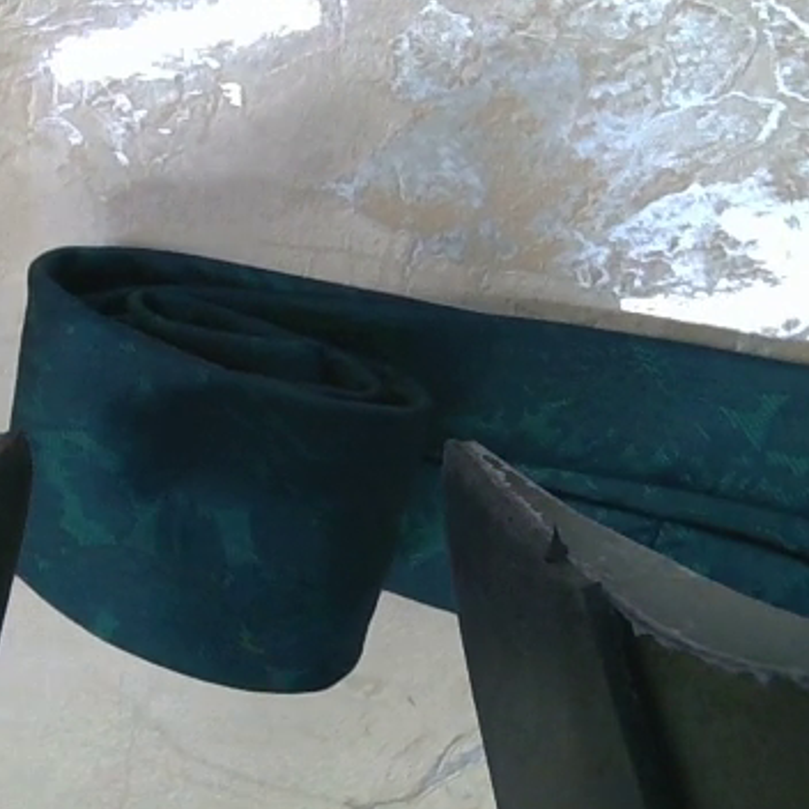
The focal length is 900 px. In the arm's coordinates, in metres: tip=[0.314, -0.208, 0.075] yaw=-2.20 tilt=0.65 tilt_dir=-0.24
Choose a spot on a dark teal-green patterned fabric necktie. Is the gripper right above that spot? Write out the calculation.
Dark teal-green patterned fabric necktie: pixel (237, 426)
Going straight down, the gripper lands at: (253, 434)
Offset right in the picture: about -0.003 m
Offset up in the picture: about 0.002 m
Picture right, in the arm's axes = (cos(yaw), sin(yaw)) = (cos(-2.20), sin(-2.20)) = (-0.589, -0.808)
Picture up, in the arm's axes = (-sin(yaw), cos(yaw)) = (0.808, -0.589)
Move = offset right * picture right + offset up * picture up = -0.003 * (-0.589, -0.808) + 0.002 * (0.808, -0.589) = (0.003, 0.001) m
New position = tip + move = (0.314, -0.208) + (0.003, 0.001) = (0.317, -0.207) m
Distance to move = sqrt(0.003^2 + 0.001^2) = 0.003 m
Lined up (within 0.02 m)? 0.003 < 0.02, so yes
